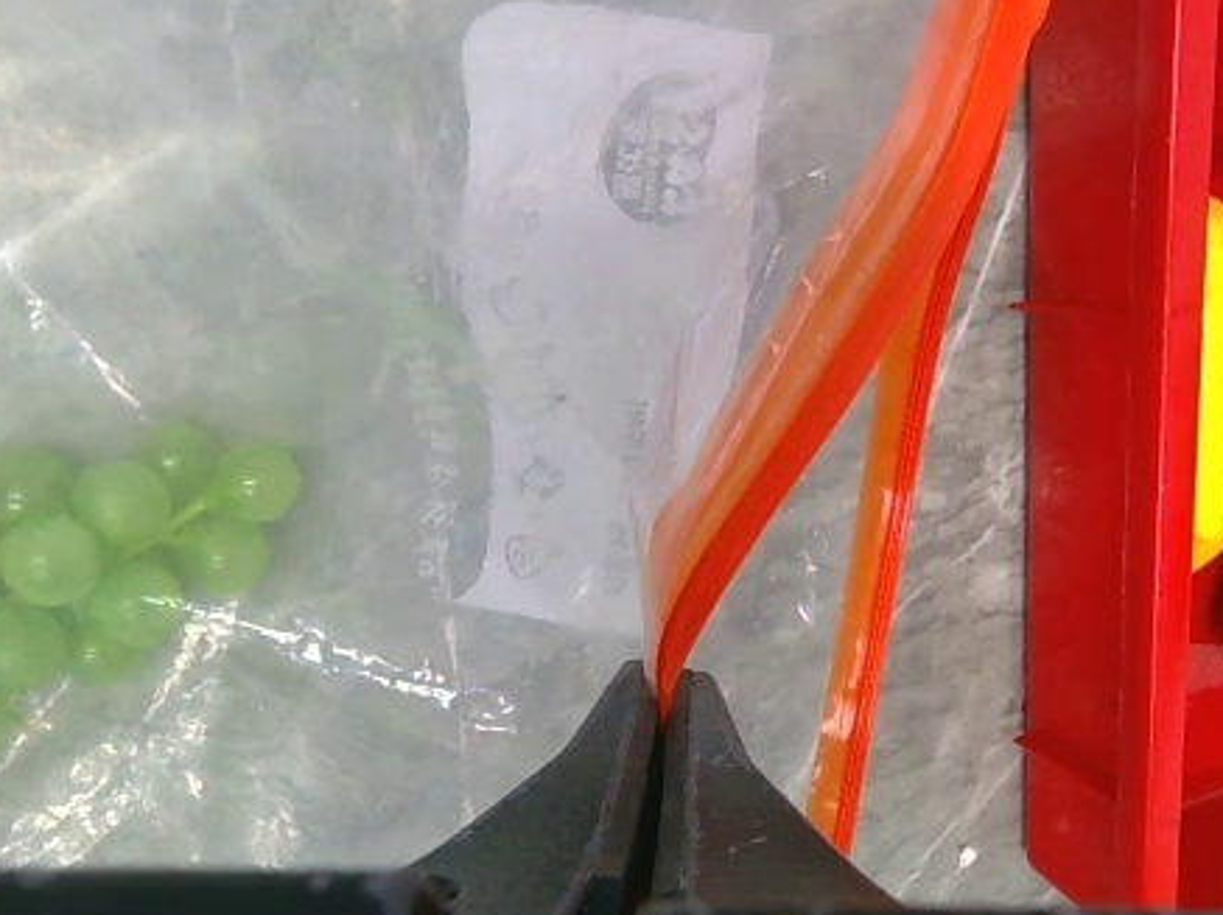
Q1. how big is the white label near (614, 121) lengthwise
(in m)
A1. I make the white label near (614, 121) about 0.159m.

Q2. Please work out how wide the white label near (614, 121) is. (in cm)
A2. Just about 7.5cm.

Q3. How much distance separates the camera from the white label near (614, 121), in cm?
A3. Around 27.8cm.

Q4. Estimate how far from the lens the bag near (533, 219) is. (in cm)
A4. It's 27.6cm away.

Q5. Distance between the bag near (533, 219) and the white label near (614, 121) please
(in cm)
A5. Somewhere around 3.3cm.

